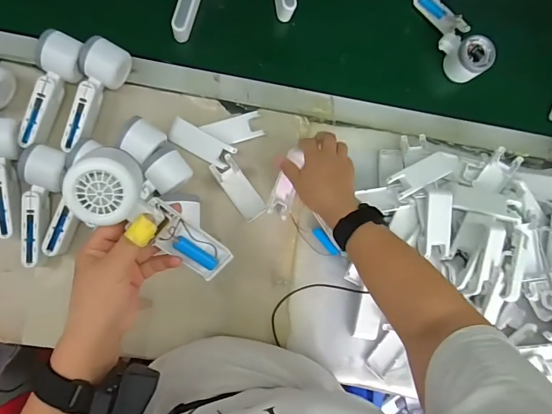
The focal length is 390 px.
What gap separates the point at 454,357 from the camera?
1.064ft

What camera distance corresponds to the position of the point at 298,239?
1.981 ft

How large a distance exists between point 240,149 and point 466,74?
1.223 ft

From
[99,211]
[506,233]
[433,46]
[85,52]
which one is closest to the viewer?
[99,211]

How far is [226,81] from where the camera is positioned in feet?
1.986

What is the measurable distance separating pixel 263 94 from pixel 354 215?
259 mm

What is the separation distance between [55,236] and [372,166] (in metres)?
0.478

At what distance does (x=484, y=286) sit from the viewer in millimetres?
573

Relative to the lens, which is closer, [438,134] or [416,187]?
[416,187]

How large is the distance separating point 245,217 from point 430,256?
280 mm

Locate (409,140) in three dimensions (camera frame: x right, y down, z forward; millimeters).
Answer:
(211, -106, 638)

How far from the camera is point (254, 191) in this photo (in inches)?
23.19

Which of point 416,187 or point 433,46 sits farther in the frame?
point 433,46

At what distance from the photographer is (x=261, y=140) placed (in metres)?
0.606

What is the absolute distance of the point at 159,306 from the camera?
0.566 meters

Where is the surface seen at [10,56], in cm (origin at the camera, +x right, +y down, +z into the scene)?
(-38.9, -22.0, 54.5)

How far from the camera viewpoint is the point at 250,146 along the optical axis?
1.977 ft

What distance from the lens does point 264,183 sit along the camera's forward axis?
59.1 cm

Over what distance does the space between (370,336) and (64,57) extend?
59.2cm

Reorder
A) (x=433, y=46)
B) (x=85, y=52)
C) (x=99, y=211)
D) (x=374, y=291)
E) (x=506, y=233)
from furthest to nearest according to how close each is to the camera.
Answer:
(x=433, y=46) → (x=506, y=233) → (x=85, y=52) → (x=374, y=291) → (x=99, y=211)

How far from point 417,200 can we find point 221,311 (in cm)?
33.8

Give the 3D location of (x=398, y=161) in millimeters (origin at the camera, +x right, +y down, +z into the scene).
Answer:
(187, -70, 618)

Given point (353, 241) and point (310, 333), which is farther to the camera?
point (310, 333)
